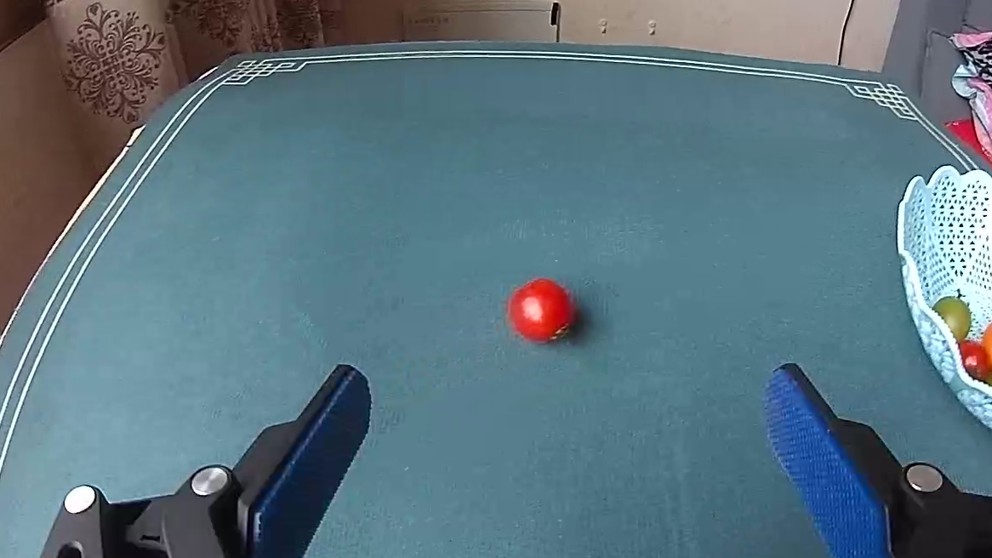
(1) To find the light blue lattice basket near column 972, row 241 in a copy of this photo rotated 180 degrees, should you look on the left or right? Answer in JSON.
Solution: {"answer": "left"}
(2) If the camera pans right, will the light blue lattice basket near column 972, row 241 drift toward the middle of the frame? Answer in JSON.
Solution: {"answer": "yes"}
